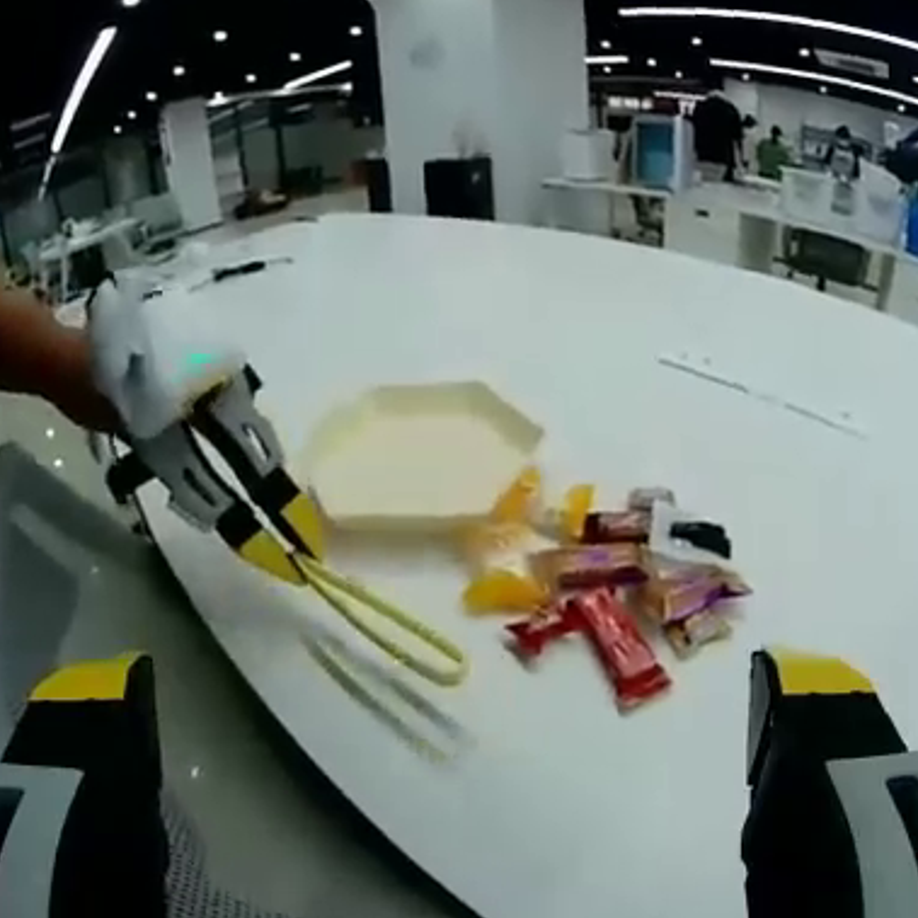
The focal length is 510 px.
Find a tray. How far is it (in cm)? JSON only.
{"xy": [405, 456], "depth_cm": 47.1}
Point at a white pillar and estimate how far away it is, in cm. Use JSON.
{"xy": [480, 15], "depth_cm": 225.6}
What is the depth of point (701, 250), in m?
2.184
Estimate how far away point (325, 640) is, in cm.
31.2
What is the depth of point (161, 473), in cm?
25.5
